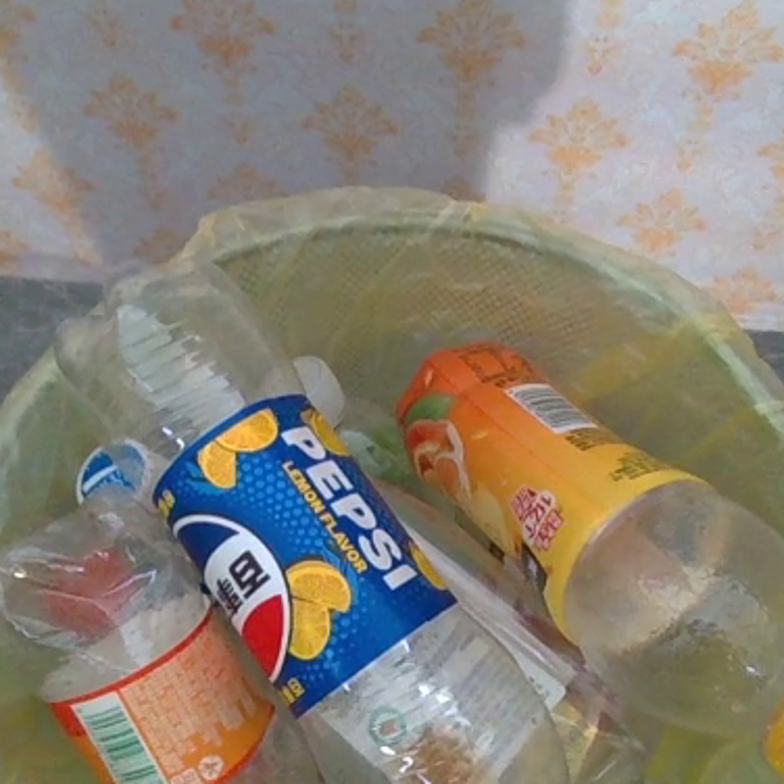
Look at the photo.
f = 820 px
As seen from the camera, a string stretched from the orange-and-white label at 167,732 to the gripper would run in which direction, right or left?
Right
If this image were projected onto a thin translucent screen, which side of the orange-and-white label at 167,732 would the blue label at 301,553 seem to be on, right or left, to someone standing beside the projector?
Right
